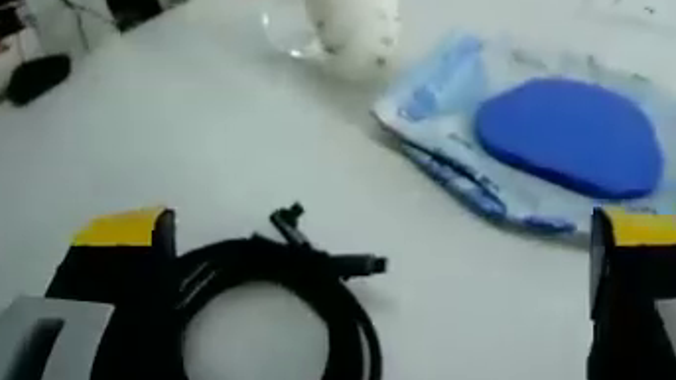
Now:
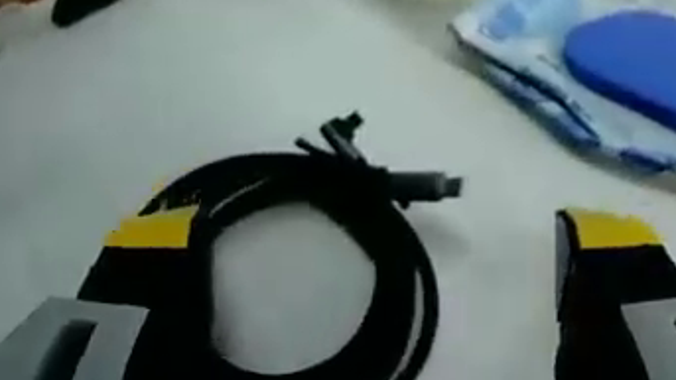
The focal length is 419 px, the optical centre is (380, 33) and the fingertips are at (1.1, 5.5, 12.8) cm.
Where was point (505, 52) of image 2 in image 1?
[420, 133]
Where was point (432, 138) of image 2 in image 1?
[361, 221]
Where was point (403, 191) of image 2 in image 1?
[342, 269]
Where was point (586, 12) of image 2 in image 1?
[493, 86]
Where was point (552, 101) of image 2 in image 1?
[464, 177]
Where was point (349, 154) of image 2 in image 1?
[297, 240]
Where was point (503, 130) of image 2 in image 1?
[421, 209]
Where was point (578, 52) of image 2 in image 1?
[487, 126]
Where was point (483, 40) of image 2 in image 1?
[401, 122]
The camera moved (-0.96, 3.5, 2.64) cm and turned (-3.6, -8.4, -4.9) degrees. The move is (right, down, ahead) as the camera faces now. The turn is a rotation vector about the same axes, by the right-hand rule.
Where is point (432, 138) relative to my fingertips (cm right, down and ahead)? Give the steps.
In image 1: (361, 221)
Lens distortion: too large to triangulate
Depth by eye ≈ 17.0 cm
Right of the camera ≈ 2.2 cm
Down from the camera ≈ 4.4 cm
From the fingertips = (right, down, depth) − fingertips = (2.2, 4.4, 17.0) − (1.1, 5.5, 12.8) = (1.1, -1.1, 4.2) cm
Would the fingertips close on that exact spot? no
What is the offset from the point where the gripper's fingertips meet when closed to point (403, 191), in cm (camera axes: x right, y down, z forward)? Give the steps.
In image 1: (342, 269)
Lens distortion: too large to triangulate
Depth by eye ≈ 12.8 cm
Right of the camera ≈ 0.8 cm
Down from the camera ≈ 5.1 cm
From the fingertips = (right, down, depth) − fingertips = (0.8, 5.1, 12.8) − (1.1, 5.5, 12.8) = (-0.3, -0.4, 0.0) cm
Would the fingertips close on that exact spot? yes
